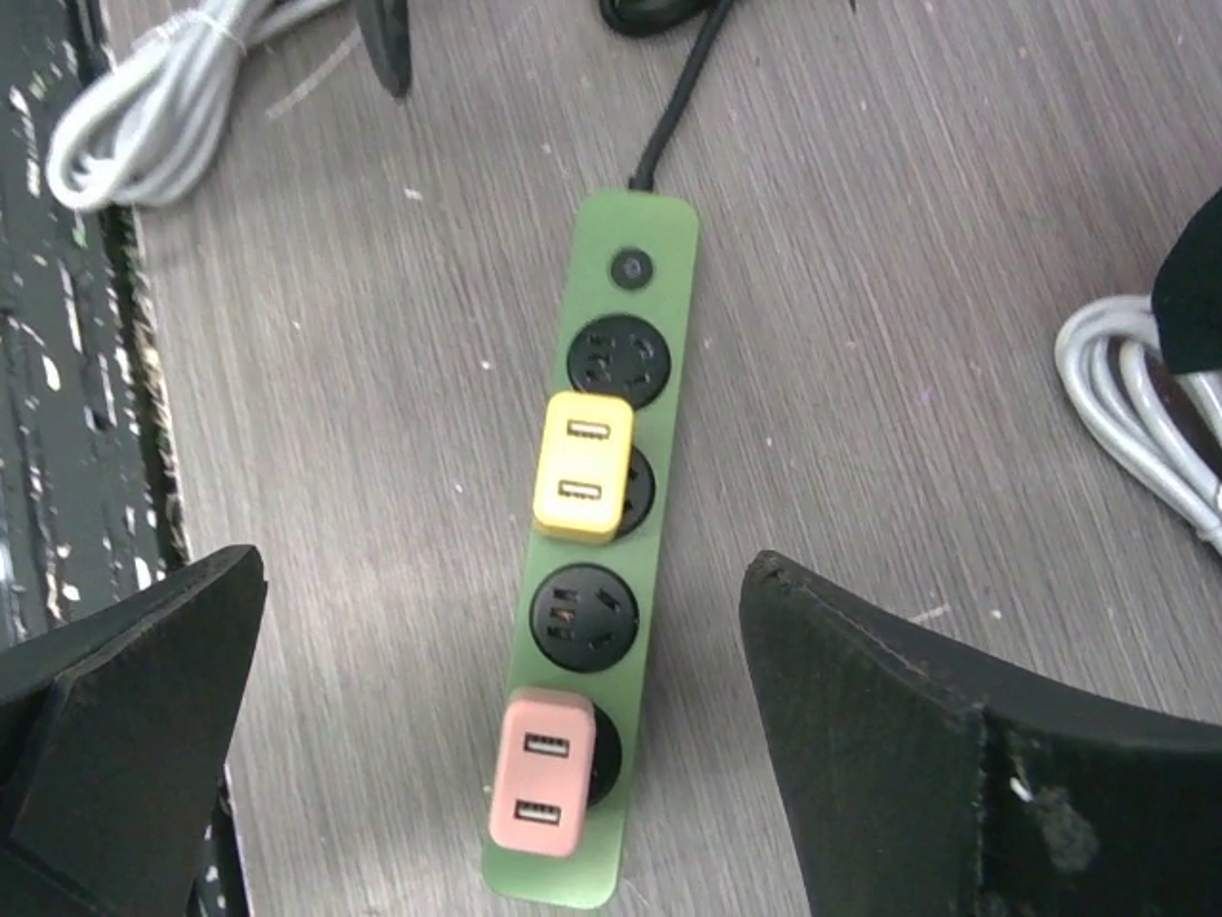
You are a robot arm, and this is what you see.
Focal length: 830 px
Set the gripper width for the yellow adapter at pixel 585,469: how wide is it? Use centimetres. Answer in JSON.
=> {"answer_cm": 2.6}
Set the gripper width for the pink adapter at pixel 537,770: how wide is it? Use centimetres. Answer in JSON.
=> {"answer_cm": 2.6}
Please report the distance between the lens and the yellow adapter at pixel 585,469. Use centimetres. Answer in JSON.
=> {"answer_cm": 23.9}
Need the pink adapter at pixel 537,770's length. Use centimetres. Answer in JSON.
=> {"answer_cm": 4.2}
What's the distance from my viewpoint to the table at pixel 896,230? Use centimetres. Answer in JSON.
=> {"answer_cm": 32.7}
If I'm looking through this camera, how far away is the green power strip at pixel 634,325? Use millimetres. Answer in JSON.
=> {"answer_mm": 292}
